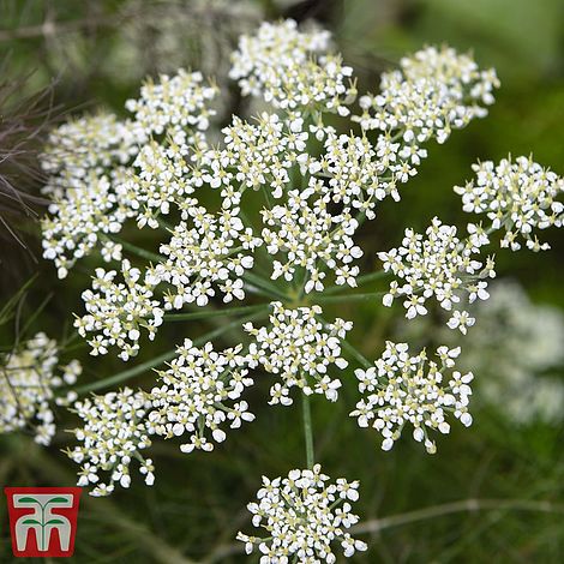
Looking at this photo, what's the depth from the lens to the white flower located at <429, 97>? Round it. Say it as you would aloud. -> twenty-four centimetres
